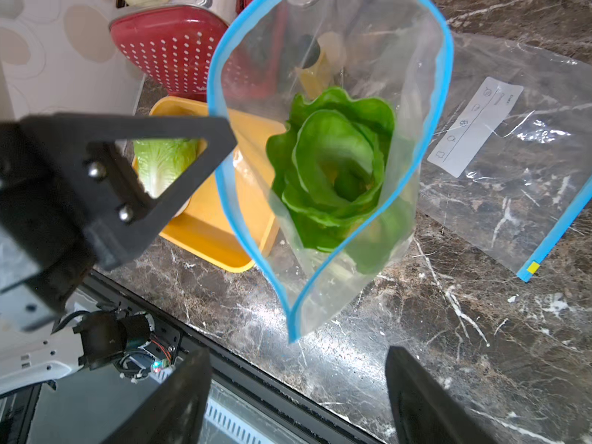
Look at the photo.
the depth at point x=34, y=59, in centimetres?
51.4 cm.
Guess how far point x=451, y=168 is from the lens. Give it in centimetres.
37.8 cm.
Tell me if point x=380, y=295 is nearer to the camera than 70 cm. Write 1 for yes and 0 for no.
1
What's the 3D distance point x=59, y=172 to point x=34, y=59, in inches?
26.5 in.
